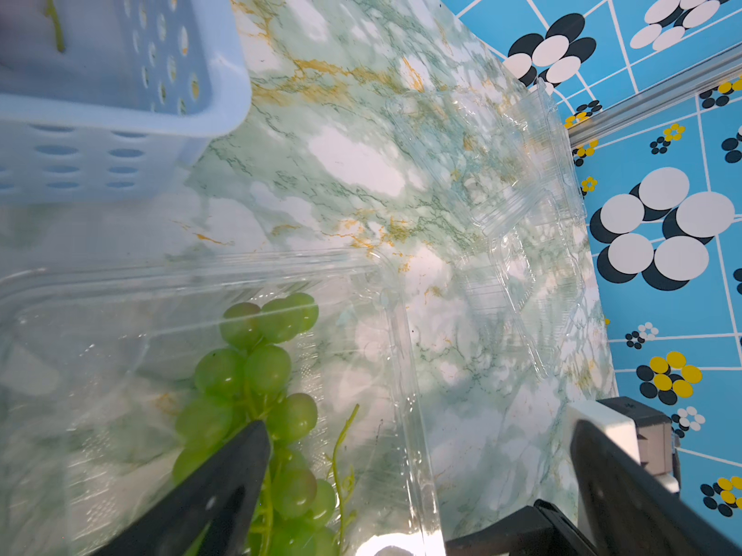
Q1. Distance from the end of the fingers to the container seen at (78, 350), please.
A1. Close to 133 mm.

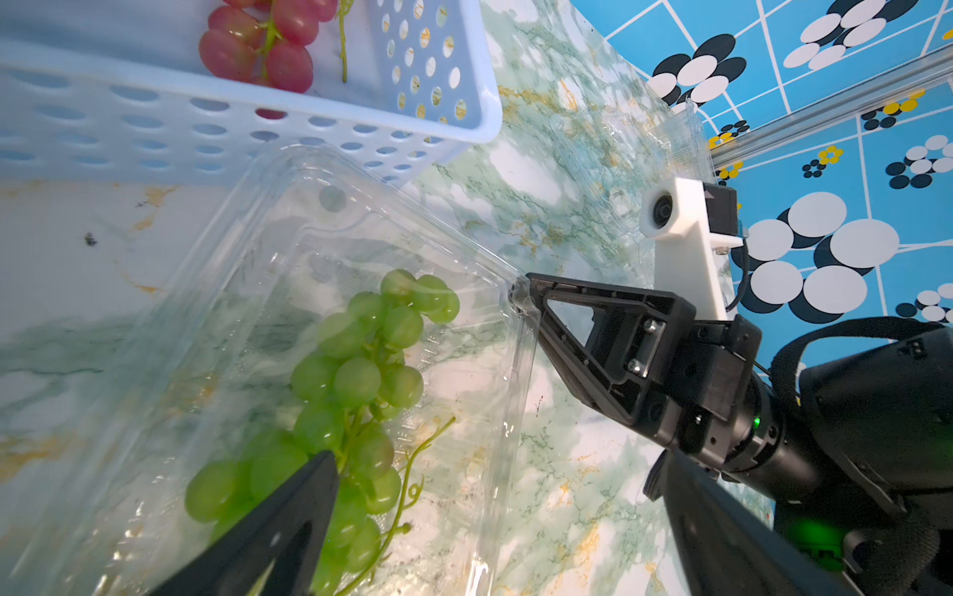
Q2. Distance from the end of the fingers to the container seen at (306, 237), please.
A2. Close to 140 mm.

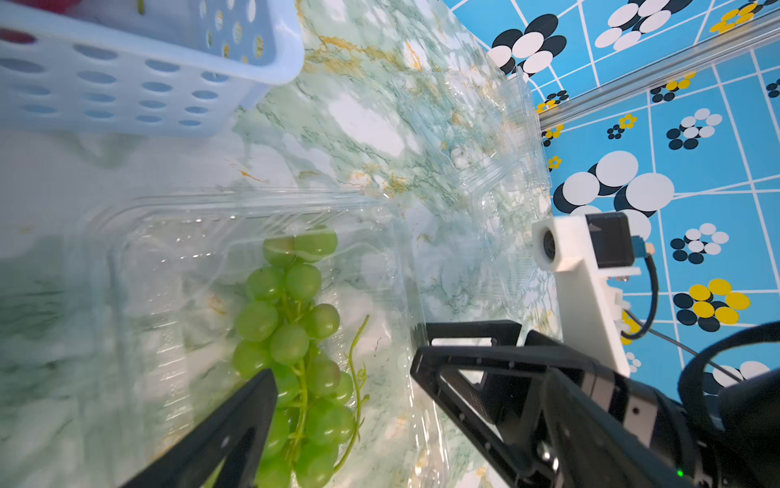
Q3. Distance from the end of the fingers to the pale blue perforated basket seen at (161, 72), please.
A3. Close to 131 mm.

